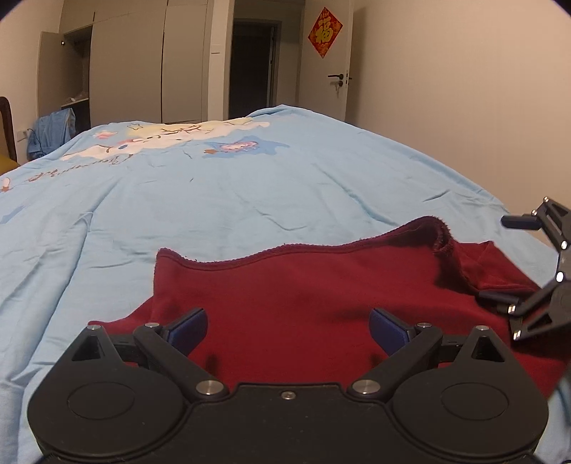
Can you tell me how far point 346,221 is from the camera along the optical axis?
1.230 feet

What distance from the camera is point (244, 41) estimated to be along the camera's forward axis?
3191 mm

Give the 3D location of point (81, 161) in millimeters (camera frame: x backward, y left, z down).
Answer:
(-697, 741, -302)

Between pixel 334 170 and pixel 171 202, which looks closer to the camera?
pixel 171 202

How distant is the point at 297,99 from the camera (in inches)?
106.96

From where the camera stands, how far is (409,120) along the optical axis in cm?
181.2

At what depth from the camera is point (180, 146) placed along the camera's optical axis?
777 mm

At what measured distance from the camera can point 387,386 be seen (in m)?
0.062

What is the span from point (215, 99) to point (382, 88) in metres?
1.642

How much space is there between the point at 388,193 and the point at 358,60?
2.479 metres

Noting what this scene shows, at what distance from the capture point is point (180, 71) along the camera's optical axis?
81.48 inches

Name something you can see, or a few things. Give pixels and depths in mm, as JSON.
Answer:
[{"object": "white wardrobe", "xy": [142, 64], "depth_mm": 1862}, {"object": "red diamond-shaped decoration", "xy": [324, 32], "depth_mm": 1916}, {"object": "light blue bedsheet", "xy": [249, 186], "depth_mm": 470}, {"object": "dark doorway", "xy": [251, 67], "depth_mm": 3494}, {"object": "white door", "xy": [321, 85], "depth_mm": 2195}]

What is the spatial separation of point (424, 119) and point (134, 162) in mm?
1926

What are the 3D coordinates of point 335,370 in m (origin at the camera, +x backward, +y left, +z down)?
(-0.151, -0.029, 0.077)

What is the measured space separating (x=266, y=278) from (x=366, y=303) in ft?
0.287

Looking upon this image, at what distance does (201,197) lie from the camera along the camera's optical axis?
0.418 metres

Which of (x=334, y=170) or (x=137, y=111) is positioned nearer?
(x=334, y=170)

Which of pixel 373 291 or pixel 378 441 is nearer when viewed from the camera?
pixel 378 441
